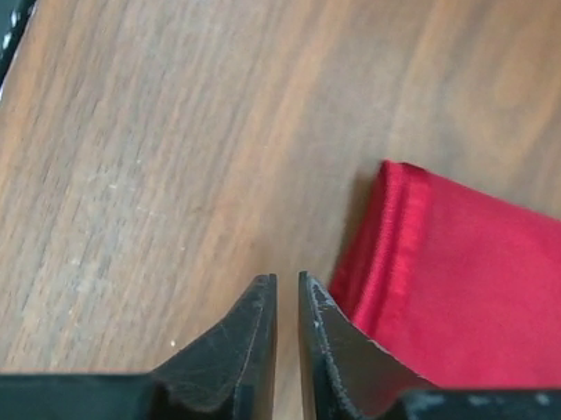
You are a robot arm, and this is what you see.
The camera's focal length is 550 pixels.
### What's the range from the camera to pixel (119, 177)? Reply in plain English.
I'd estimate 19.6 centimeters.

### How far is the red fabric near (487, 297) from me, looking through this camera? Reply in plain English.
Looks like 19.1 centimeters.

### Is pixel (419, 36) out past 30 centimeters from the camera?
nope

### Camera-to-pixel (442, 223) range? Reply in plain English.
18.7 centimeters from the camera.

